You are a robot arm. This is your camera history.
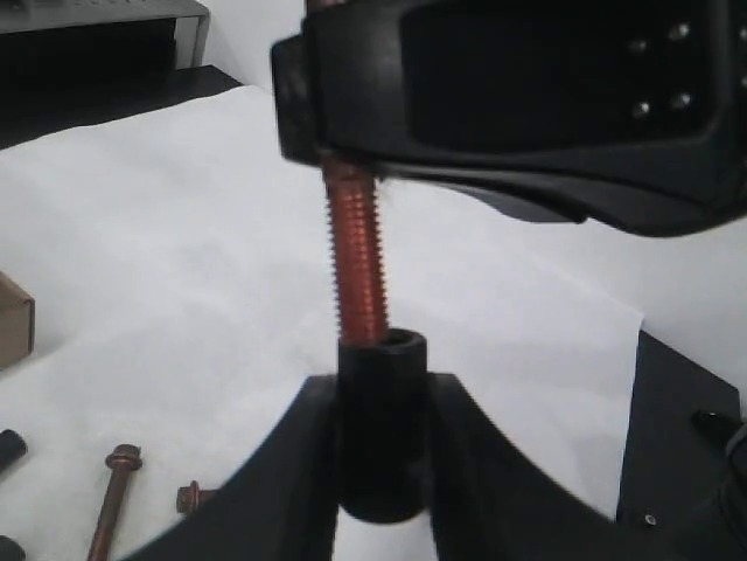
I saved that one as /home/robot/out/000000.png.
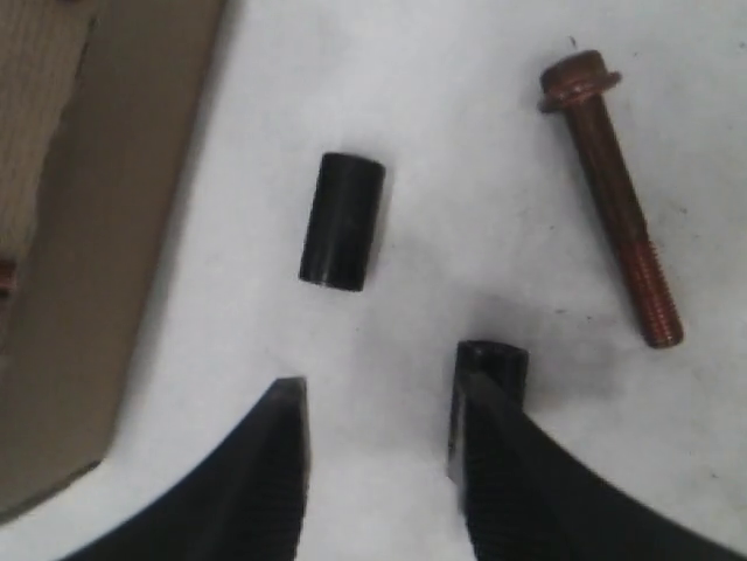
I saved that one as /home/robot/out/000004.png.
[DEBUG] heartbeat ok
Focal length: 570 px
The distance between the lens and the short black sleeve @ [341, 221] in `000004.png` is 14 centimetres.
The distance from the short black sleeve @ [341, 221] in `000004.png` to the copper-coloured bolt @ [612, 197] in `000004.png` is 7 centimetres.
